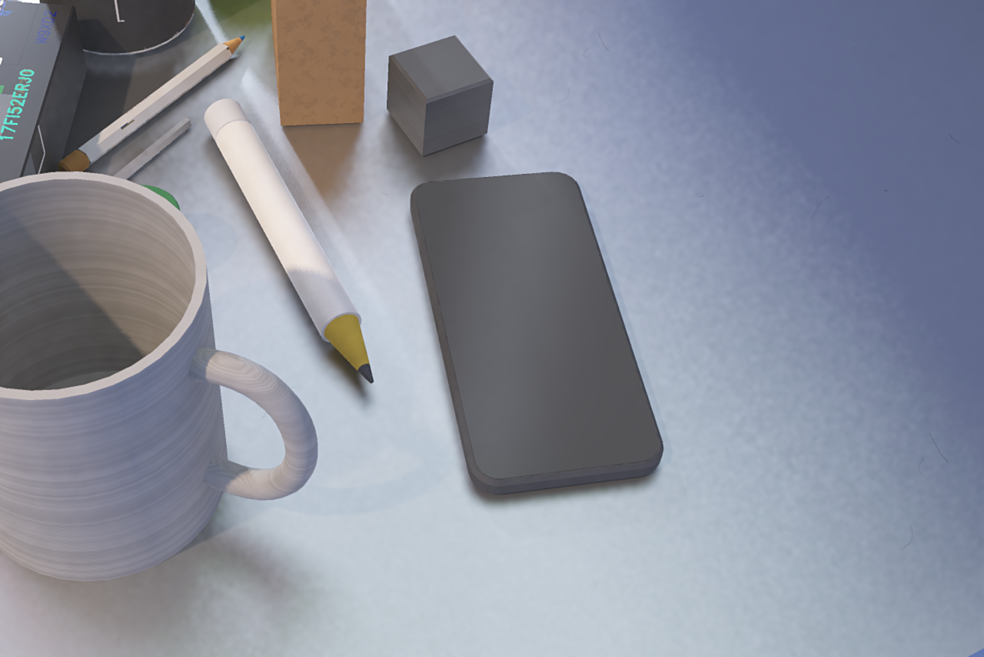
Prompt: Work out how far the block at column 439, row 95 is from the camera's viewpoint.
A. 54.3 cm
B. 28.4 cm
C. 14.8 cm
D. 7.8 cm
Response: A.

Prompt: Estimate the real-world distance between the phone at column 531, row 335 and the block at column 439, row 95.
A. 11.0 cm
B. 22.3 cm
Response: A.

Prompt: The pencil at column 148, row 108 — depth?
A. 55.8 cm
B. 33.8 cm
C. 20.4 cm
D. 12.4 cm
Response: A.

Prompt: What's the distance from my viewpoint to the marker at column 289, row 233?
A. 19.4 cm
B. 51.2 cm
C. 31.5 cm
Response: B.

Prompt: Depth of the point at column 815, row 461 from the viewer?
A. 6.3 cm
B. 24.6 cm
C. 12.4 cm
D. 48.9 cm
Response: D.

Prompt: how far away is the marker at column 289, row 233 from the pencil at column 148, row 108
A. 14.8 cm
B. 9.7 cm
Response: B.

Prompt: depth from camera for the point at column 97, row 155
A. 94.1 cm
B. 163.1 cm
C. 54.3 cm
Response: C.

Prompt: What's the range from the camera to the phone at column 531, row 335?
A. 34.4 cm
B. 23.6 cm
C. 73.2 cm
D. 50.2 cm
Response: D.

